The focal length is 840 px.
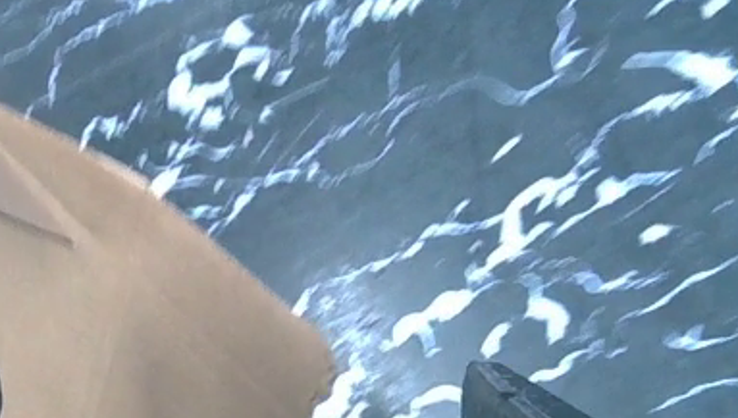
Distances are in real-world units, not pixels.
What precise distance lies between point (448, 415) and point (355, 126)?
10.9cm

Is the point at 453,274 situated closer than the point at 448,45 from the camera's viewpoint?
Yes

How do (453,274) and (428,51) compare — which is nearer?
(453,274)

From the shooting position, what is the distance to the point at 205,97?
311mm

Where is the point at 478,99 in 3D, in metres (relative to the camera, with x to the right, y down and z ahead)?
(0.039, -0.039, 0.316)

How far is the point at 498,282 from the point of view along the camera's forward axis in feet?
0.984

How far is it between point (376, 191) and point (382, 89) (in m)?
0.039

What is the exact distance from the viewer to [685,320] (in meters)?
0.300

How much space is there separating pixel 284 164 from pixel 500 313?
0.093m

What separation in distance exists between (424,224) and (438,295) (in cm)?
2.6

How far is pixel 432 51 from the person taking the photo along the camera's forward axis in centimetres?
32.0

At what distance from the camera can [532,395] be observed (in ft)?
0.402

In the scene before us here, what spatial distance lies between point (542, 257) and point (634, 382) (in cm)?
5.3

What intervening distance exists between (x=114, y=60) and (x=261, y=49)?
5.6 cm

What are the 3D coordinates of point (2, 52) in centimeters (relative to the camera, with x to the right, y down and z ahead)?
(-14.1, -6.0, 31.2)

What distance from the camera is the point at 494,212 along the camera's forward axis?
30.6 centimetres

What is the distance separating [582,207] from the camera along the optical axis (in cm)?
30.8

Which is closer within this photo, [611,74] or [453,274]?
[453,274]

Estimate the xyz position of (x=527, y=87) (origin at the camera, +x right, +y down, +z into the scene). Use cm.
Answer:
(5.6, -4.4, 31.8)

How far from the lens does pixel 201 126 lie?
0.309 metres

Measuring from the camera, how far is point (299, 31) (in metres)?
0.320
